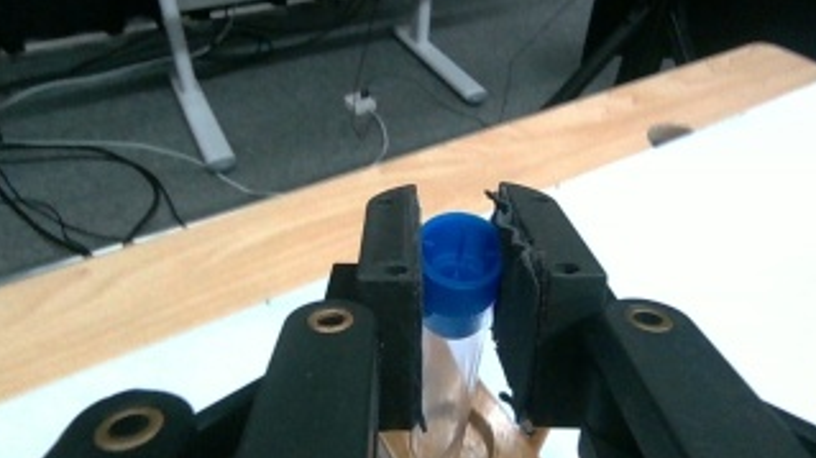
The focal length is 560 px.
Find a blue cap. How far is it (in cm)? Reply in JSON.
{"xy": [461, 252], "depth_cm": 9.4}
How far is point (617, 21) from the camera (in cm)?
144.4
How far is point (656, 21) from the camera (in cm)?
140.8
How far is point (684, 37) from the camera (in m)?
1.393
